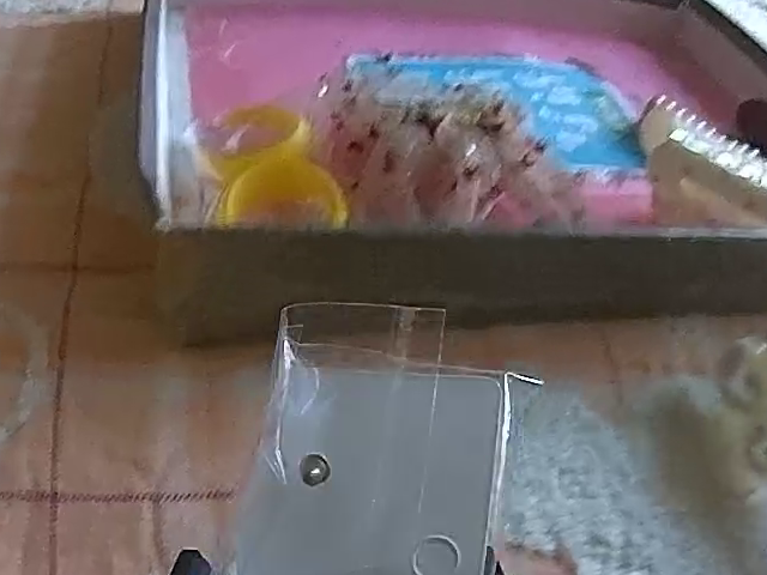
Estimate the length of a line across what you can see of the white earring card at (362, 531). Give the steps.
Real size ≈ 4.1 cm
Edges: (238, 505), (490, 558)
Apparent size = √((490 - 238)² + (558 - 505)²) = 258 px
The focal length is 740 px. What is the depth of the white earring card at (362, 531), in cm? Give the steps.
Distance = focal length × real size / apparent size = 740 × 4.1 / 258 = 11.8 cm
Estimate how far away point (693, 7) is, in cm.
35.1
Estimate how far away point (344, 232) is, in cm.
16.9
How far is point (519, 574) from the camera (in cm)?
16.7
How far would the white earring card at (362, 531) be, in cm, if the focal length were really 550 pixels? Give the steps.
Distance = focal length × real size / apparent size = 550 × 4.1 / 258 = 8.7 cm
